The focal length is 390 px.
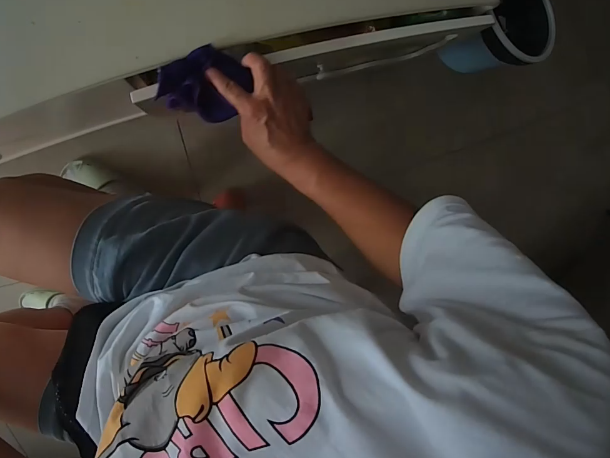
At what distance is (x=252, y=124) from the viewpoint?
404mm

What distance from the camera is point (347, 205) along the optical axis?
0.405 m

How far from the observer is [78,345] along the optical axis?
342 mm

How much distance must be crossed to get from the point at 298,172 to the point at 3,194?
346mm

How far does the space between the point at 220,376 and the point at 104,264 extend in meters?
0.212

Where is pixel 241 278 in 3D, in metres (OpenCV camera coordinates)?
(-0.060, 0.049, 0.370)

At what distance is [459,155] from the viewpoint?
3.225 feet

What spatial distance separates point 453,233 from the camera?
30.4 cm

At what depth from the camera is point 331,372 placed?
0.199m

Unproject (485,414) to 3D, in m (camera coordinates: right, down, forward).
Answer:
(0.080, 0.083, 0.141)

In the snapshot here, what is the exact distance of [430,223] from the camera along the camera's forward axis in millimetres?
331

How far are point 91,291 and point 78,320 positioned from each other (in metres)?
0.038

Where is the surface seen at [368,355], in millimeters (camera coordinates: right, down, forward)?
(34, 67, 195)

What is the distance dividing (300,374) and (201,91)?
337 millimetres

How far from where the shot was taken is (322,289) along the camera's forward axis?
1.181ft

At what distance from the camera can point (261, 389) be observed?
7.93 inches

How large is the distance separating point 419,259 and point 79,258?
1.103 ft
